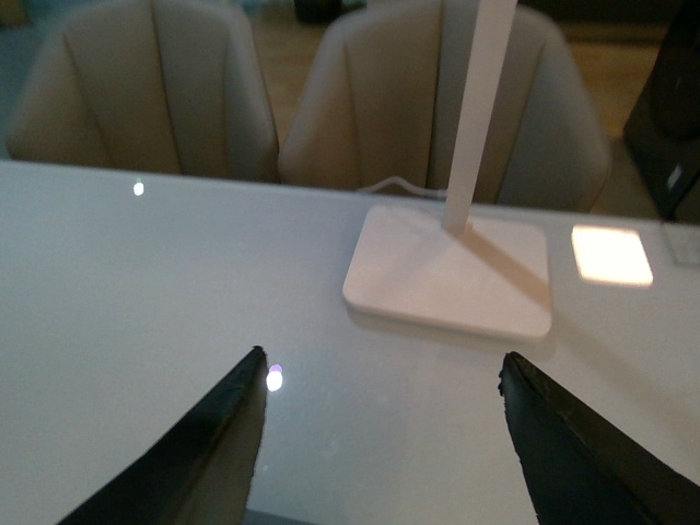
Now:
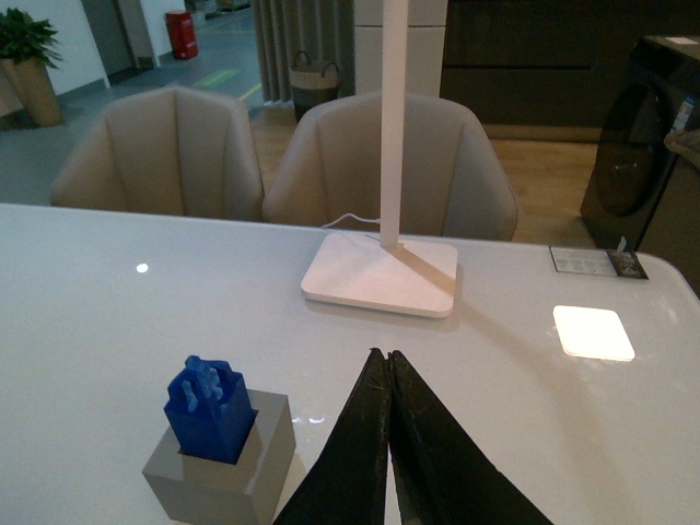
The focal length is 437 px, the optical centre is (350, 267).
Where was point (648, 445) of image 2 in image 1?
out of view
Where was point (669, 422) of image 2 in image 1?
out of view
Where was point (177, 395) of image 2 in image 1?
out of view
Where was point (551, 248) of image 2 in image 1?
[664, 228]
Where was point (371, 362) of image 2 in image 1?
on the gripper
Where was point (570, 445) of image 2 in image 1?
out of view
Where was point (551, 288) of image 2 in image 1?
[673, 292]
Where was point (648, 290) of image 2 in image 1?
out of view
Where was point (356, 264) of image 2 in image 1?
[413, 258]
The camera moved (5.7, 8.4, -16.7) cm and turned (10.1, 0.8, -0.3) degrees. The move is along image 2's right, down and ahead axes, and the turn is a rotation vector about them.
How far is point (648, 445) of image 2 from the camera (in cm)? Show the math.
In image 1: out of view, so can't triangulate
Estimated depth ~ 43.8 cm
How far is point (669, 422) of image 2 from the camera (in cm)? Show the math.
In image 1: out of view, so can't triangulate
Estimated depth ~ 46.0 cm
